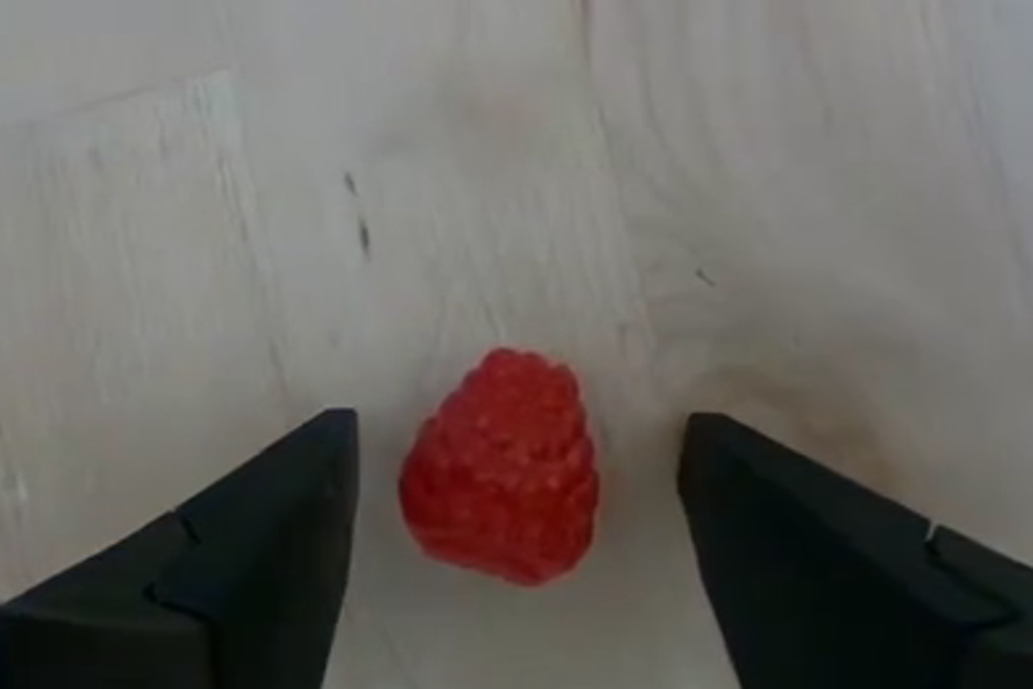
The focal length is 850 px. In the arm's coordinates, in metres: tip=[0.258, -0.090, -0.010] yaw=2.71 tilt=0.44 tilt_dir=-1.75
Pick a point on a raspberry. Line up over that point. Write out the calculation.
Raspberry: pixel (503, 469)
Spot straight below the gripper: (514, 454)
Offset right in the image ≈ 0.000 m
Offset up in the image ≈ 0.001 m
Image right, in the arm's axes = (cos(yaw), sin(yaw)) = (cos(2.71), sin(2.71)) = (-0.908, 0.418)
Image up, in the arm's axes = (-sin(yaw), cos(yaw)) = (-0.418, -0.908)
Move = offset right × image right + offset up × image up = 0.000 × (-0.908, 0.418) + 0.001 × (-0.418, -0.908) = (0.000, -0.001) m
Goal = tip + move = (0.258, -0.090) + (0.000, -0.001) = (0.258, -0.091) m
Distance to move = √(0.000² + (-0.001)²) = 0.001 m
Lined up before moving (within 0.02 m)? 0.001 < 0.02, so yes
